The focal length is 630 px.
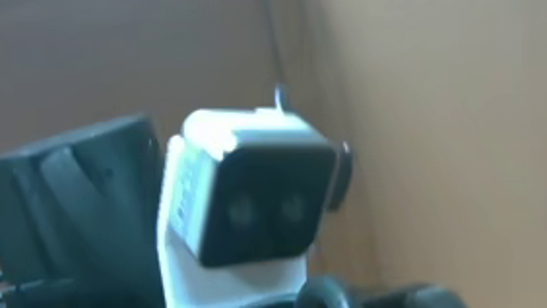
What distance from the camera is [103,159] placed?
0.257 meters

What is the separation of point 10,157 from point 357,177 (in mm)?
932

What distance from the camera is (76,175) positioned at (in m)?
0.256

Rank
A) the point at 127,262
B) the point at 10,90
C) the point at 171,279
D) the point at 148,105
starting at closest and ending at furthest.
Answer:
1. the point at 171,279
2. the point at 127,262
3. the point at 10,90
4. the point at 148,105

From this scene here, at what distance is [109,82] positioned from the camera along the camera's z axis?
98.6cm

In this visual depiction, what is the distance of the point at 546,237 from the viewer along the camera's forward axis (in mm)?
797

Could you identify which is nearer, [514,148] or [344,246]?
[514,148]

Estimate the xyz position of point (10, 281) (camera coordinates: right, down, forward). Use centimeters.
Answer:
(-10.6, 5.3, 27.5)

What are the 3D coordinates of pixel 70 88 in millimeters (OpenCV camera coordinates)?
(-281, -91, 965)

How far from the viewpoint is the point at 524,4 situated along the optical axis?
72.7 centimetres

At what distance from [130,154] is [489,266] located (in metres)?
0.774

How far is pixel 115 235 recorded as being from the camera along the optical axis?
0.848ft

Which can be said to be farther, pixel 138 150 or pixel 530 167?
pixel 530 167

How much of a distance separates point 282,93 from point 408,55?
0.231 metres

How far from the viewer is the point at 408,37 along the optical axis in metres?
0.930

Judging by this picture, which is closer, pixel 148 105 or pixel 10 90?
pixel 10 90

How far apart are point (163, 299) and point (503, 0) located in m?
0.641

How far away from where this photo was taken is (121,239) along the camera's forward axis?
0.848 feet

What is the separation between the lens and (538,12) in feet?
2.338

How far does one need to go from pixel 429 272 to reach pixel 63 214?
88.3 cm

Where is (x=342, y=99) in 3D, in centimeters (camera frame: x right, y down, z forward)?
(12.7, -9.6, 113.0)

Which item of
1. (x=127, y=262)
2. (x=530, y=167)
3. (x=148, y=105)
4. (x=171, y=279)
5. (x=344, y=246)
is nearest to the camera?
(x=171, y=279)

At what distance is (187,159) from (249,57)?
0.884 meters
